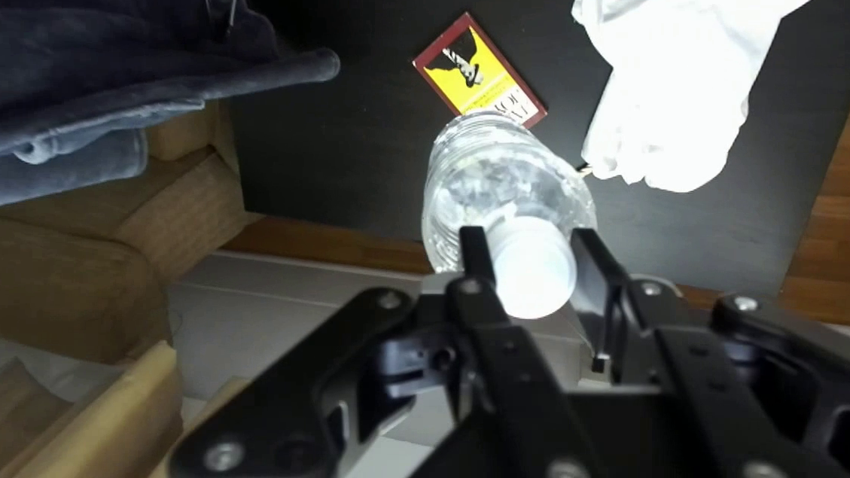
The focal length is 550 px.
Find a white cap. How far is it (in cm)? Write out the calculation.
Position in the image: (534, 275)
Edges: (525, 216), (543, 317)
Apparent size = √((543 − 525)² + (317 − 216)²) = 103 px
Actual size ≈ 3.1 cm
Depth = focal length × actual size ÷ apparent size = 550 × 3.1 ÷ 103 = 16.6 cm
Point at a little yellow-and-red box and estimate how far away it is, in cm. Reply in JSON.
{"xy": [479, 67], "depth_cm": 78.4}
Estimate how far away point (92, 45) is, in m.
0.535
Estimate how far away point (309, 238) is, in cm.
153.8
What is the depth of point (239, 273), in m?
1.519
